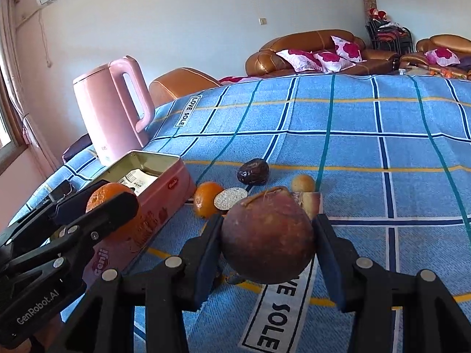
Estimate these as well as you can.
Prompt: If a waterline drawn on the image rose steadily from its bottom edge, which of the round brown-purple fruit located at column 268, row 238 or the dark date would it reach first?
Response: The round brown-purple fruit

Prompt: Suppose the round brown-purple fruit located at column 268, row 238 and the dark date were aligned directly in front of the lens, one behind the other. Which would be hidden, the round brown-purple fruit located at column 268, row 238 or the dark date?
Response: The dark date

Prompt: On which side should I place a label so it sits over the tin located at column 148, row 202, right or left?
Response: Left

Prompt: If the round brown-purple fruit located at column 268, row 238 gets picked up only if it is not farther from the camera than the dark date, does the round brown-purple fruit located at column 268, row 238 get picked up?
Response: Yes

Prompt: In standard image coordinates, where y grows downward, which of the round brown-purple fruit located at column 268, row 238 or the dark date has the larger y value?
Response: The round brown-purple fruit

